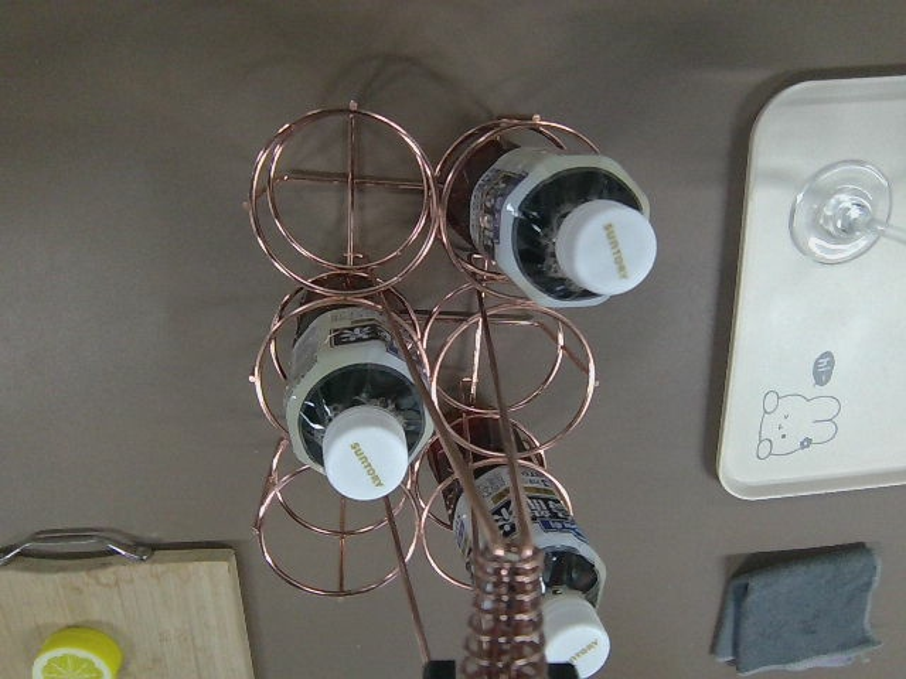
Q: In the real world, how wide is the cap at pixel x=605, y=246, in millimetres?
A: ~37 mm.
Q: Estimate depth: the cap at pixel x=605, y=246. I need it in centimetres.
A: ~23.8 cm.
